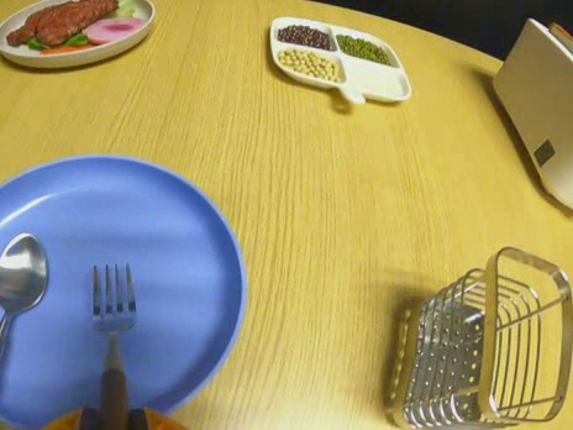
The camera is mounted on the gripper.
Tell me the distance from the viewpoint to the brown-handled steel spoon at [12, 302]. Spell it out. Twenty-two centimetres.
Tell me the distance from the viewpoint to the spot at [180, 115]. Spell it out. Thirty-seven centimetres.
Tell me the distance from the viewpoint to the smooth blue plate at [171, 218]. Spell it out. Twenty-eight centimetres.
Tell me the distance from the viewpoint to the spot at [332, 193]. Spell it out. Thirty-four centimetres.
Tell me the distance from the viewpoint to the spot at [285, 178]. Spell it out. Thirty-four centimetres.
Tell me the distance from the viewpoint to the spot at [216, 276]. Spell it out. Twenty-six centimetres.
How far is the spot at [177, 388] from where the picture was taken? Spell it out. Twenty-one centimetres.
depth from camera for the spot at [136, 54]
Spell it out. Forty-two centimetres.
